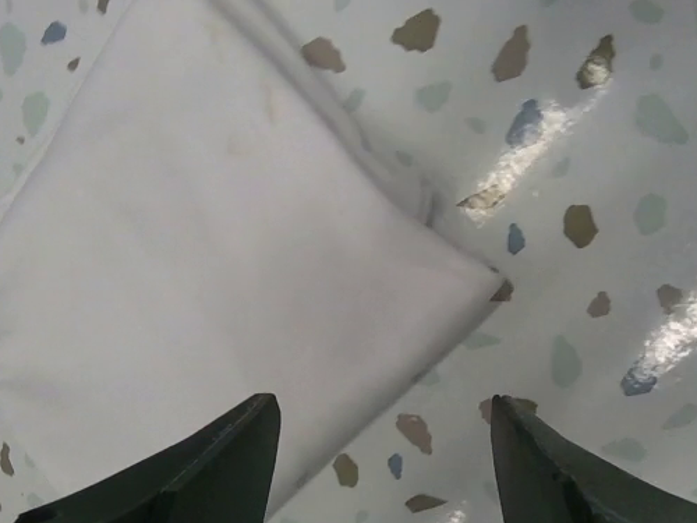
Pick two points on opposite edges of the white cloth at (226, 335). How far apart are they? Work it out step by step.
Actual size ≈ 18.4 cm
Endpoints: (43, 159), (341, 445)
Size in the image = √((341 - 43)² + (445 - 159)²) = 413 px
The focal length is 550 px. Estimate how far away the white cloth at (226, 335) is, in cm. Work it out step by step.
Depth = focal length · actual size / size in the image = 550 · 18.4 / 413 = 24.5 cm
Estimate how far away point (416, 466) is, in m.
0.235
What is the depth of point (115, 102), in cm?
23.0
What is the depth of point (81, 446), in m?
0.270
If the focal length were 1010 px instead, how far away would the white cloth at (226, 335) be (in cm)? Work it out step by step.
Depth = focal length · actual size / size in the image = 1010 · 18.4 / 413 = 45.0 cm
